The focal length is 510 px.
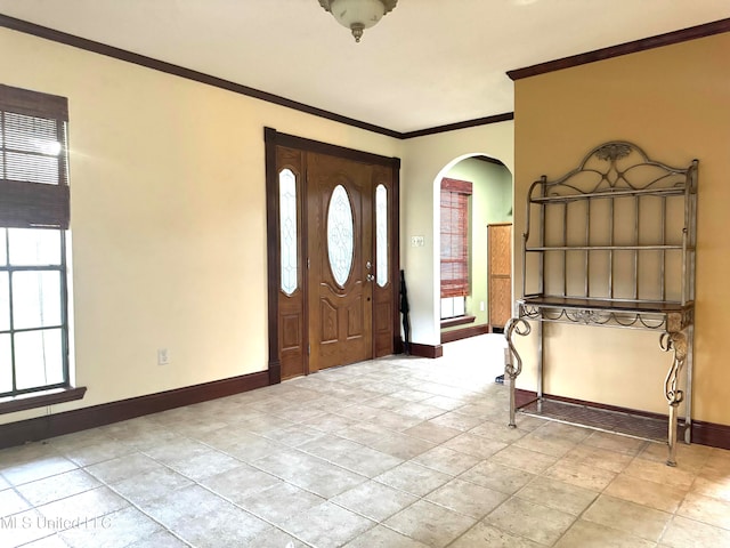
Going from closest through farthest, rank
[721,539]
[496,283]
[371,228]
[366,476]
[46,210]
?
[721,539] < [366,476] < [46,210] < [371,228] < [496,283]

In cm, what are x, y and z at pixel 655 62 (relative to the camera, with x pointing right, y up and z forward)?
(193, 140, 338)

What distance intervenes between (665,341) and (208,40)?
3653mm

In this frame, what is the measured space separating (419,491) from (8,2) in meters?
3.52

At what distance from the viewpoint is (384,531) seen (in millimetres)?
2215

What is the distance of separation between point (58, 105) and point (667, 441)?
14.3 feet

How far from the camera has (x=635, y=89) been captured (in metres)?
3.45

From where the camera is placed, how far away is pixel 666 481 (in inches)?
106

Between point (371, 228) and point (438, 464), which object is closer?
point (438, 464)

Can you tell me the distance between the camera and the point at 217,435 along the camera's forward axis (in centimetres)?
338

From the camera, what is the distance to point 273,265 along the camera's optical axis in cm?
465

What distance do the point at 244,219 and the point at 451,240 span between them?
3.70 m

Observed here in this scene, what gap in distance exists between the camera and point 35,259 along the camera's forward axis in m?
3.34

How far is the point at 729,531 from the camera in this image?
2213 millimetres

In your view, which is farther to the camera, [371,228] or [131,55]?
[371,228]

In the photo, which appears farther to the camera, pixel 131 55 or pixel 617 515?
pixel 131 55

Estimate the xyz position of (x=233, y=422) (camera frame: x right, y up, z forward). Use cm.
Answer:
(-94, -106, 363)

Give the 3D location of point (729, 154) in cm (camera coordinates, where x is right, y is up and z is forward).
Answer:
(225, 74, 314)

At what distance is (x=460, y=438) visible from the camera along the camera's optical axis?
3.31 metres

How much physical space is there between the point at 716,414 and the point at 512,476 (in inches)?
59.1

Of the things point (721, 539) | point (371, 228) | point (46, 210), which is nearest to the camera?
point (721, 539)

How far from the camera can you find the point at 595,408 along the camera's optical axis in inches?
145

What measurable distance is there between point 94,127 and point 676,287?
405 centimetres
